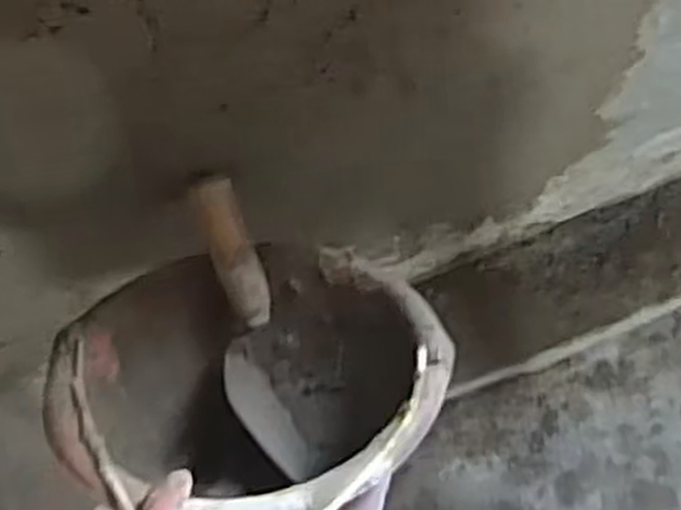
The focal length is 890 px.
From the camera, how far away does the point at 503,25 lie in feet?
2.228

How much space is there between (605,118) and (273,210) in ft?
1.282

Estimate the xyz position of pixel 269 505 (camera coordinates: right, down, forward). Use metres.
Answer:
(-0.041, 0.155, 0.577)

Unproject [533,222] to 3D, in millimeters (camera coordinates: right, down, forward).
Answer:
(295, -50, 1337)

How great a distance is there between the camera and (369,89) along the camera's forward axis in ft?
2.373

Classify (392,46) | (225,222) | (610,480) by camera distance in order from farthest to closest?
(610,480)
(225,222)
(392,46)

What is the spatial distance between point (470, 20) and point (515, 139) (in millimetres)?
315

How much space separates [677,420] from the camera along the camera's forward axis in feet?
4.631

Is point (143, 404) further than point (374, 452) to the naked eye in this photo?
Yes

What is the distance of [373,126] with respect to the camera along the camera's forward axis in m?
0.800

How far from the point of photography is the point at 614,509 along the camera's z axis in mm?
1413

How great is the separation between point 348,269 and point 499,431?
2.568ft

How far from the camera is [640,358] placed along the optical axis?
144.0 cm

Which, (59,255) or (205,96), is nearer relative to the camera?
(205,96)

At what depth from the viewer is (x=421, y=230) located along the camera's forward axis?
1.171 metres

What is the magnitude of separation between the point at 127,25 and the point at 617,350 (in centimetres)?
112.2

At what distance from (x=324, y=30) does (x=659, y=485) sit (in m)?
1.084

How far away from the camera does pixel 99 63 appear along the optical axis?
0.568 m

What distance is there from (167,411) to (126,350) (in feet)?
0.204

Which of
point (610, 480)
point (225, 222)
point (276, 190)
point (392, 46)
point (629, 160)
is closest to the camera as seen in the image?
point (392, 46)

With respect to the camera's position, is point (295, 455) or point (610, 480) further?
point (610, 480)

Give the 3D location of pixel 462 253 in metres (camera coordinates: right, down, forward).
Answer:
(0.183, -0.002, 1.322)

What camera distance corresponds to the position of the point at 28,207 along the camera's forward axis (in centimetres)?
72.8
